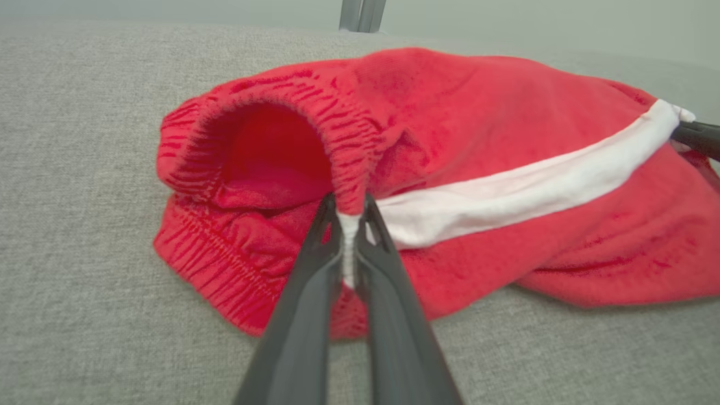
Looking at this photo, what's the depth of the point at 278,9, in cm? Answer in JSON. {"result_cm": 51.3}
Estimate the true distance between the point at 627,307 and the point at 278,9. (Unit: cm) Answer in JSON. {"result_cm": 56.7}
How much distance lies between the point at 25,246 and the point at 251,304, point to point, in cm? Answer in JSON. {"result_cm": 9.0}
